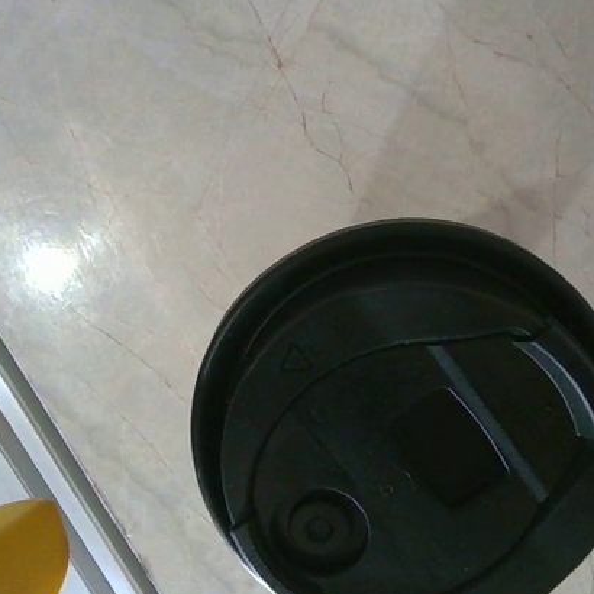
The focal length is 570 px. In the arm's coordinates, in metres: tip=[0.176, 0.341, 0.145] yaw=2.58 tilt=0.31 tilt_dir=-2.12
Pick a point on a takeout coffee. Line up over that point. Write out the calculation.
Takeout coffee: pixel (413, 444)
Going straight down, the gripper lands at: (342, 495)
Error right in the image ~ 0.012 m
Error up in the image ~ 0.010 m
Image right, in the arm's axes = (cos(yaw), sin(yaw)) = (cos(2.58), sin(2.58)) = (-0.846, 0.533)
Image up, in the arm's axes = (-sin(yaw), cos(yaw)) = (-0.533, -0.846)
Move = error right * image right + error up * image up = 0.012 * (-0.846, 0.533) + 0.010 * (-0.533, -0.846) = (-0.015, -0.002) m
Target = tip + move = (0.176, 0.341) + (-0.015, -0.002) = (0.161, 0.339) m
Length of the move = sqrt((-0.015)**2 + (-0.002)**2) = 0.015 m
Lined up to begin with (within 0.02 m)? 0.015 < 0.02, so yes
